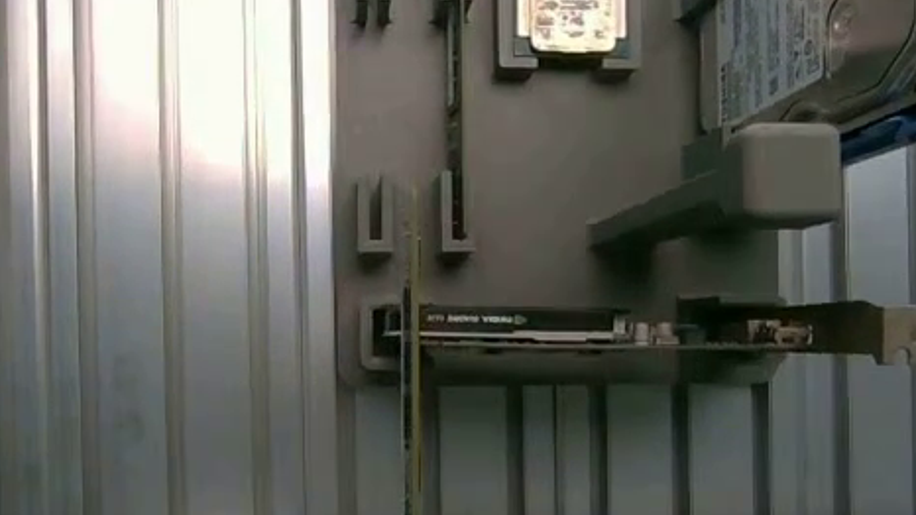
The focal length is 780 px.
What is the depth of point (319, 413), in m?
0.361
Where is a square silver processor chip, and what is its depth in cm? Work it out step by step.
Pixel: (576, 4)
Opposite edges: (529, 5), (622, 5)
Apparent size = 622 - 529 = 93 px
Real size ≈ 4.2 cm
Distance from the camera = focal length * real size / apparent size = 780 * 4.2 / 93 = 35.2 cm
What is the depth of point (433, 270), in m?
0.355
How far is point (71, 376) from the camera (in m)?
0.358
